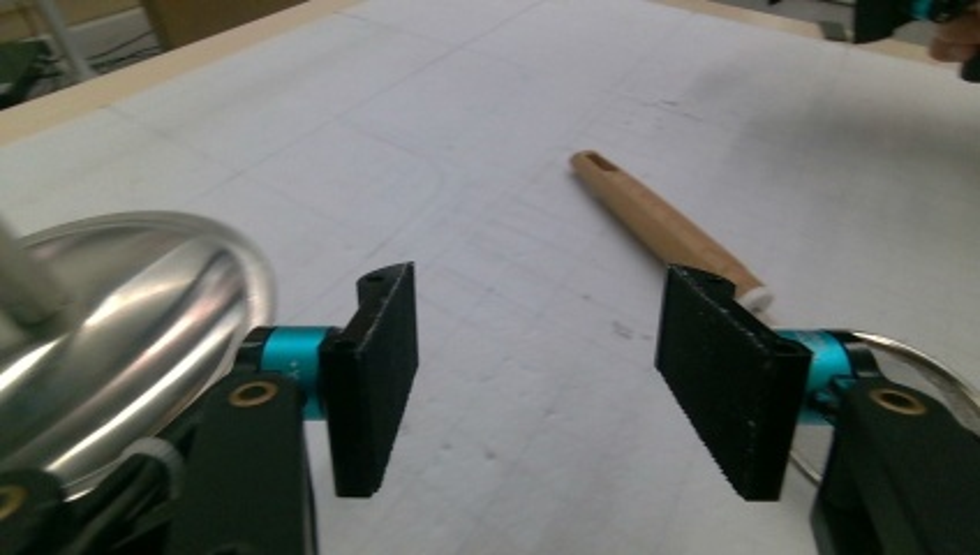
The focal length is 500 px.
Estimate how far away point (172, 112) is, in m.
0.31
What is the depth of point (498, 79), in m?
0.35
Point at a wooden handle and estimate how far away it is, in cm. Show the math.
Pixel: (671, 237)
Edge pixels: (654, 250), (681, 216)
Size in the image = sqrt((681 - 654)**2 + (250 - 216)**2) = 43 px
Real size ~ 1.9 cm
Distance from the camera = focal length * real size / size in the image = 500 * 1.9 / 43 = 22.1 cm
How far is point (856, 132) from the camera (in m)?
0.32
